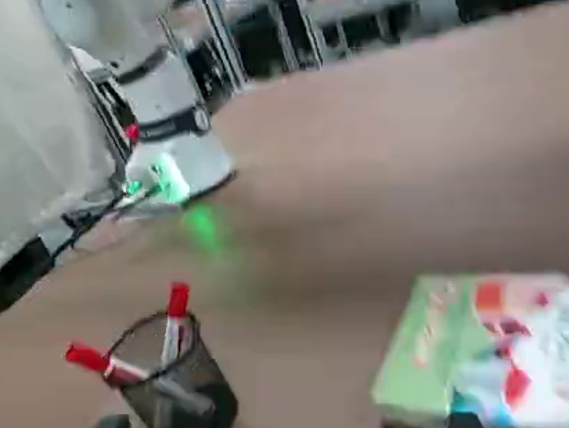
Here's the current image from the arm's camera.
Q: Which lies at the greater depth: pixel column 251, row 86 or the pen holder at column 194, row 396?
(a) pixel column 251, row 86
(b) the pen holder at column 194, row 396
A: a
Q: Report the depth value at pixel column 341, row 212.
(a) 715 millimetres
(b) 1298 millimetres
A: a
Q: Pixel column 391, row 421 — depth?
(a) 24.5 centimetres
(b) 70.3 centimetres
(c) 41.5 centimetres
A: c
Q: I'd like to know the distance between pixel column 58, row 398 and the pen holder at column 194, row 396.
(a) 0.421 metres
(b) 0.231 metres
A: b
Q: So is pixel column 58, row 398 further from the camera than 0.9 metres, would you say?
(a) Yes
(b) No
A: b
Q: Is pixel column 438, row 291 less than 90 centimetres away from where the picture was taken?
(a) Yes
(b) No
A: a
